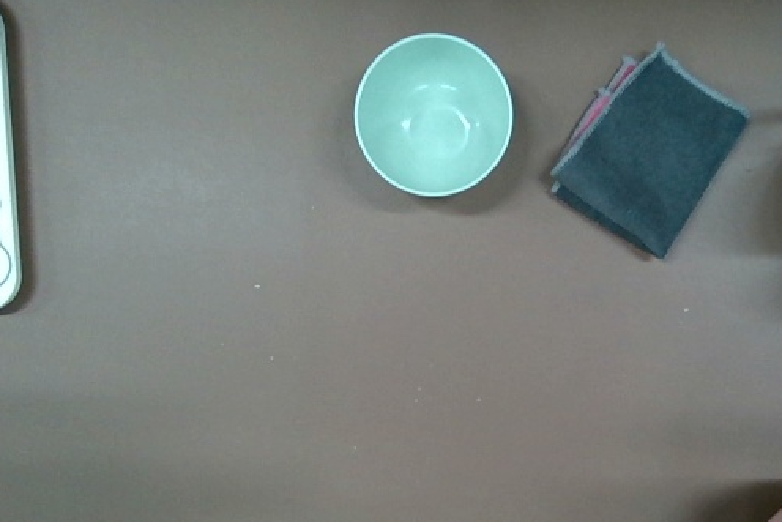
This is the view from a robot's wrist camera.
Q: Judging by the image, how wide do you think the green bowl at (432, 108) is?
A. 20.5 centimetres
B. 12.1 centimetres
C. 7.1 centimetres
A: B
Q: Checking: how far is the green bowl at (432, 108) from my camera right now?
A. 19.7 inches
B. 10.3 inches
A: A
